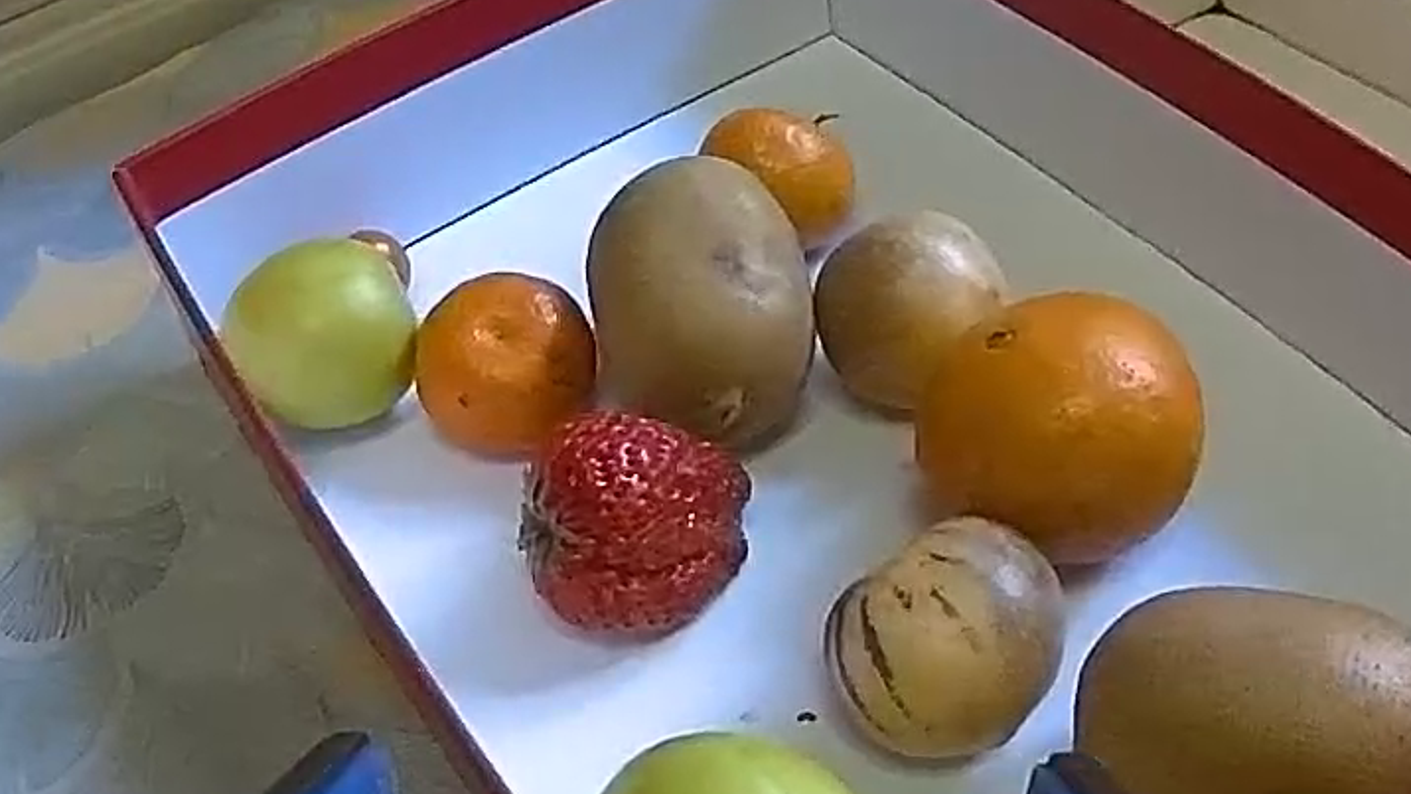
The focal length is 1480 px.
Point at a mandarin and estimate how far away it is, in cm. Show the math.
Pixel: (502, 364)
Opposite edges: (437, 433), (570, 295)
Apparent size = √((570 − 437)² + (433 − 295)²) = 192 px
Real size ≈ 4.3 cm
Depth = focal length × real size / apparent size = 1480 × 4.3 / 192 = 33.1 cm
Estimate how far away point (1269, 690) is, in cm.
22.2
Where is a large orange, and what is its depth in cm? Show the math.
Pixel: (1062, 427)
Opposite edges: (928, 364), (1197, 474)
Apparent size = √((1197 − 928)² + (474 − 364)²) = 291 px
Real size ≈ 5.7 cm
Depth = focal length × real size / apparent size = 1480 × 5.7 / 291 = 29.0 cm
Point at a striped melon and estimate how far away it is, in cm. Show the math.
Pixel: (946, 636)
Opposite edges: (848, 719), (1054, 573)
Apparent size = √((1054 − 848)² + (719 − 573)²) = 252 px
Real size ≈ 4.5 cm
Depth = focal length × real size / apparent size = 1480 × 4.5 / 252 = 26.4 cm
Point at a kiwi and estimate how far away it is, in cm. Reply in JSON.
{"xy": [1265, 700], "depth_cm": 22.2}
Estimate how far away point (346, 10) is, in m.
0.505
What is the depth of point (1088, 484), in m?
0.271
